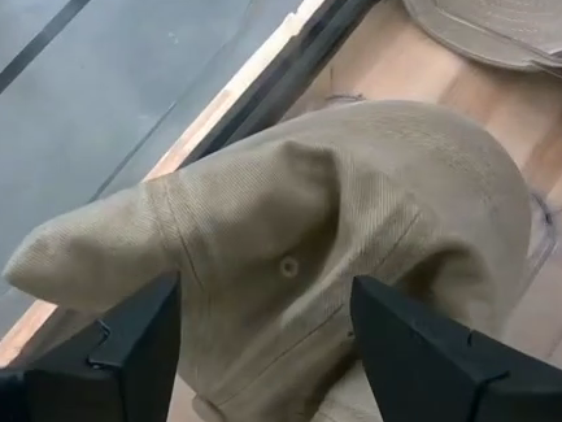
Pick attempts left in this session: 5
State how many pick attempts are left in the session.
5 attempts

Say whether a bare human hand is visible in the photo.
no, none visible

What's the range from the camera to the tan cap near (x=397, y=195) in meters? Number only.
0.122

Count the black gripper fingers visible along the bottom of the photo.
two

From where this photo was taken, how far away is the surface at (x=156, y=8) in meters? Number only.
1.464

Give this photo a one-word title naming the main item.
Cap

